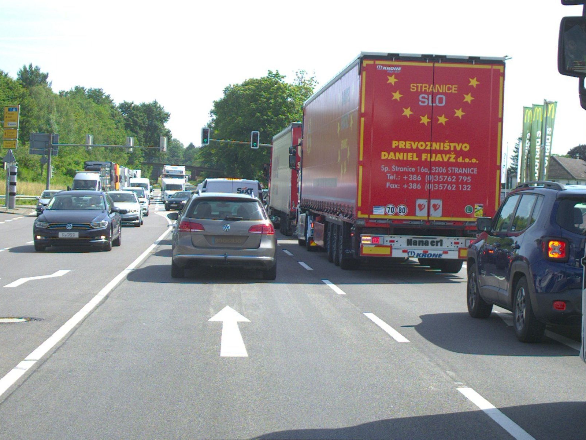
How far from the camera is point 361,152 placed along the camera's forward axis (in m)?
23.2

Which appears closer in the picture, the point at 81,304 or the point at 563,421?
the point at 563,421

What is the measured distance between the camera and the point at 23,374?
10.1m

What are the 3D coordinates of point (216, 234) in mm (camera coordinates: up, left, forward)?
(-226, 1247, 20353)

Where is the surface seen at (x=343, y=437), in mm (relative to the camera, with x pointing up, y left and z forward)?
(-1328, -310, 7744)

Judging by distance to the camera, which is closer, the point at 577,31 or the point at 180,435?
the point at 180,435

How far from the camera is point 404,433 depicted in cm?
799

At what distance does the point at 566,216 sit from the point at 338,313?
390cm

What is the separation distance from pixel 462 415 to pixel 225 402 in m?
1.69

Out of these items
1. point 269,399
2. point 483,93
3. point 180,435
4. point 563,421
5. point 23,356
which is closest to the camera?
point 180,435

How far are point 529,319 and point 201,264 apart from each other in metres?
9.15

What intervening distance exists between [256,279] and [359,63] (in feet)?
18.2

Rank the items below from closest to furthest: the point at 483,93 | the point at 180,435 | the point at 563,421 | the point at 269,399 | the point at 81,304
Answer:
the point at 180,435, the point at 563,421, the point at 269,399, the point at 81,304, the point at 483,93

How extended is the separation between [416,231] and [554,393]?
16326 millimetres

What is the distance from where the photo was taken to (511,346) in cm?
1249

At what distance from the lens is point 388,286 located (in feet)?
66.2

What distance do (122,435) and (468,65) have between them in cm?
1547

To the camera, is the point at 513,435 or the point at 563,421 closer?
the point at 513,435

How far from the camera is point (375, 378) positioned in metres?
10.2

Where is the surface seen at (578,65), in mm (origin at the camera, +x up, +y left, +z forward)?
(1047, -1957, 8613)

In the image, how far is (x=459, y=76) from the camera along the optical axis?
72.4 ft

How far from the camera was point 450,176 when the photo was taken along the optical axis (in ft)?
72.6

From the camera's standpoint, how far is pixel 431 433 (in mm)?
7978
